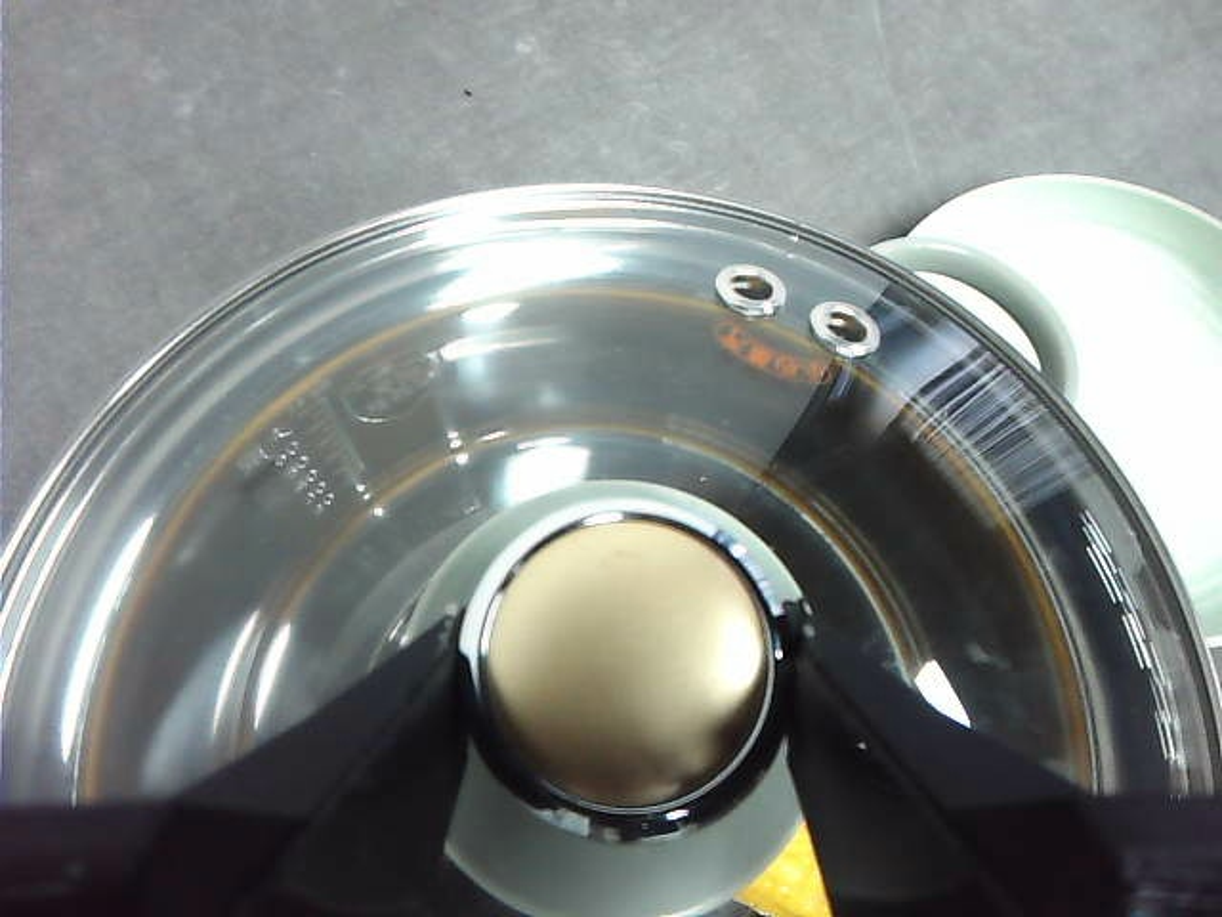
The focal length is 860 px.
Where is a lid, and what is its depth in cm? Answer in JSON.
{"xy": [482, 354], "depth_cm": 19.4}
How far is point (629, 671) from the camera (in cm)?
10.7
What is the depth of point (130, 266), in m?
0.357
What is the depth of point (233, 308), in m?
0.184
